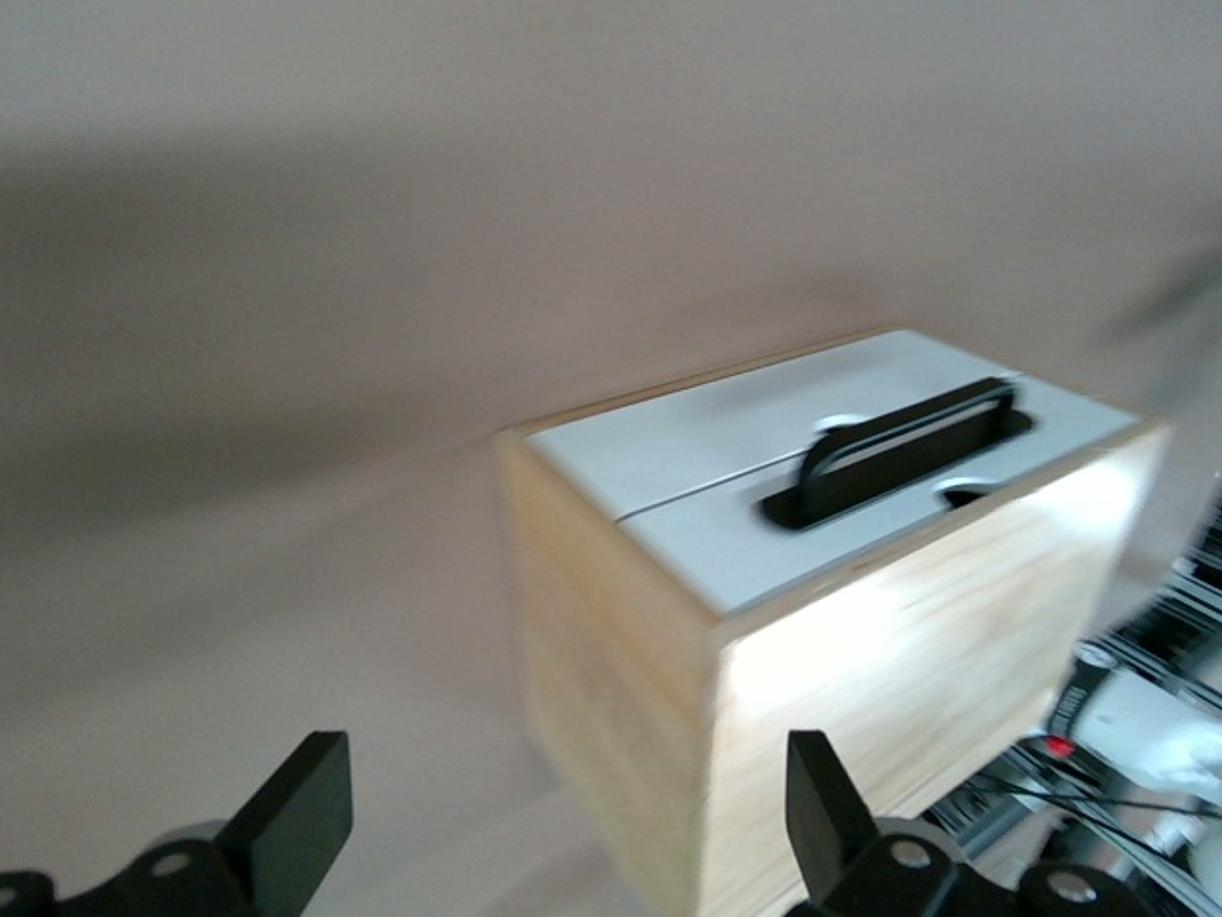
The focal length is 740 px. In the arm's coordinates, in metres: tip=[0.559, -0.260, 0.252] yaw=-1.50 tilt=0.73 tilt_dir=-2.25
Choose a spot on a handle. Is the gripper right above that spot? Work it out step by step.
Handle: at (896, 449)
Spot straight below the gripper: (293, 361)
Gap right in the picture ≈ 0.242 m
Gap up in the picture ≈ -0.052 m
Picture right, in the arm's axes = (cos(yaw), sin(yaw)) = (cos(-1.50), sin(-1.50)) = (0.071, -0.997)
Picture up, in the arm's axes = (-sin(yaw), cos(yaw)) = (0.997, 0.071)
Move = gap right × picture right + gap up × picture up = 0.242 × (0.071, -0.997) + (-0.052) × (0.997, 0.071) = (-0.035, -0.245) m
Goal = tip + move = (0.559, -0.260) + (-0.035, -0.245) = (0.524, -0.505) m
Length of the move = √((-0.035)² + (-0.245)²) = 0.247 m
Lined up (within 0.02 m)? 0.247 ≥ 0.02, so no
